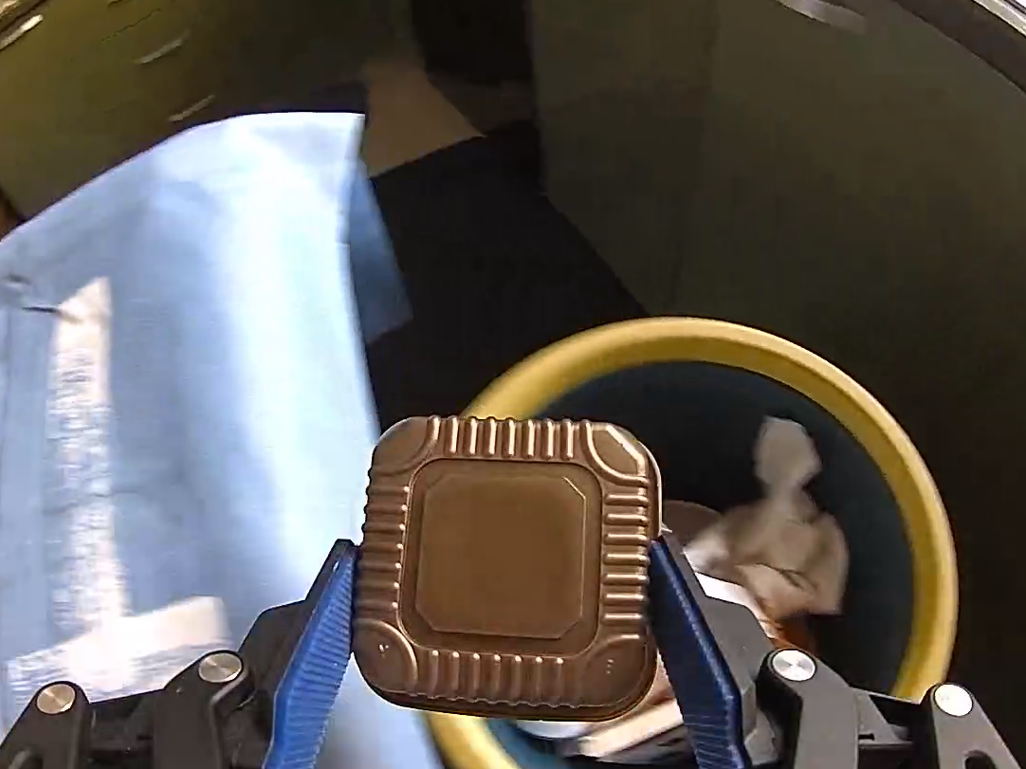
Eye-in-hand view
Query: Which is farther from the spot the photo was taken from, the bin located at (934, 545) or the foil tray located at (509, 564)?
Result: bin
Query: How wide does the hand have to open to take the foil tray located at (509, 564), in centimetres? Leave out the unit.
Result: 5.7
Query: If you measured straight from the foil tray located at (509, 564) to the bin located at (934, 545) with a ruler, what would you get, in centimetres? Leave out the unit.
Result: 20.3
